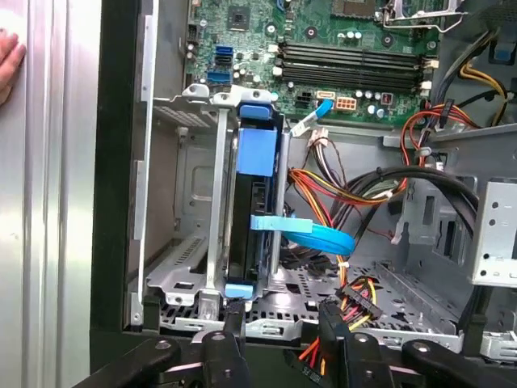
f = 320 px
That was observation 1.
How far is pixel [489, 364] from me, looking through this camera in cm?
18.6
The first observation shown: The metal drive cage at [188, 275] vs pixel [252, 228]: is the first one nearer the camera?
no
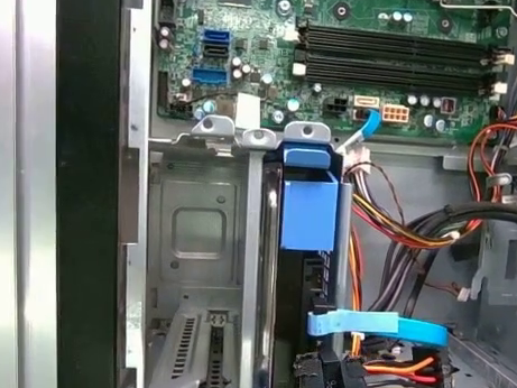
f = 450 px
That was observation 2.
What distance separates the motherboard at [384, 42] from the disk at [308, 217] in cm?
18.8
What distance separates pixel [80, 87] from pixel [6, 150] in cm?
20.6
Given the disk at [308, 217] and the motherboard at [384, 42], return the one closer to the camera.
disk
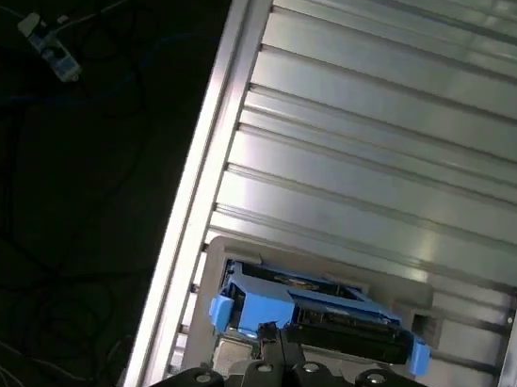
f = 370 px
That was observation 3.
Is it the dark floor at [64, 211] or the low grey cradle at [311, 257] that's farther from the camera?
dark floor
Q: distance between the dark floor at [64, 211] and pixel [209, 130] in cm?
96.8
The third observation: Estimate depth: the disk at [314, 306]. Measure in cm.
20.2
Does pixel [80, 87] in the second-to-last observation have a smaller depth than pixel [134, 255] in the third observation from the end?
yes
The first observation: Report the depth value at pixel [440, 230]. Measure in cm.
33.3
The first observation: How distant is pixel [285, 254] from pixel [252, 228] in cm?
11.6
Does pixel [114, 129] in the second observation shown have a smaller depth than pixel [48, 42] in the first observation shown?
yes
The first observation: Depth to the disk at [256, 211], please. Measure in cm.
19.1
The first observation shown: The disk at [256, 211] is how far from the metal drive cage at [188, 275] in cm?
7.3
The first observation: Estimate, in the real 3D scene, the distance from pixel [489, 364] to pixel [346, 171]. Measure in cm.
20.0
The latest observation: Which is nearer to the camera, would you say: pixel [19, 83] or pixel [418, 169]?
pixel [418, 169]
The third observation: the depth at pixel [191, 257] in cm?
34.2
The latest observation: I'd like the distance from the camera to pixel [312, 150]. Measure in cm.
35.5
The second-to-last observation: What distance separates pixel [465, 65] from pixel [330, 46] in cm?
9.9
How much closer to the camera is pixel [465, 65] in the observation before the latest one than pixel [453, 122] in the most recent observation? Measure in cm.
5.7
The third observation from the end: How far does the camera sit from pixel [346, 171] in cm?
33.6
